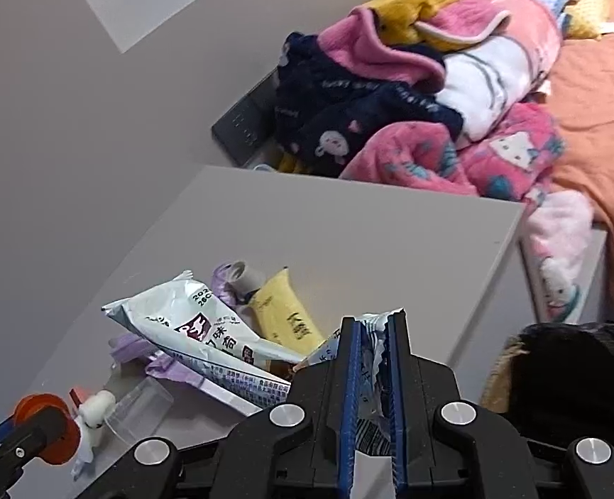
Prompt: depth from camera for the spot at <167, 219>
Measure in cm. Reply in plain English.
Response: The range from the camera to the spot at <167, 219> is 60.5 centimetres.

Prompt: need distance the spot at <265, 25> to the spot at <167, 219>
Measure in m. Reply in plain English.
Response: The straight-line distance between the spot at <265, 25> and the spot at <167, 219> is 0.361 metres.

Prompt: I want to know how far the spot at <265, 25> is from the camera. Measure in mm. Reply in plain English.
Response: The estimated depth of the spot at <265, 25> from the camera is 668 millimetres.

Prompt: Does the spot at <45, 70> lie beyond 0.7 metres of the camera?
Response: no

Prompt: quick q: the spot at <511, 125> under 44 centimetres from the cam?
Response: no

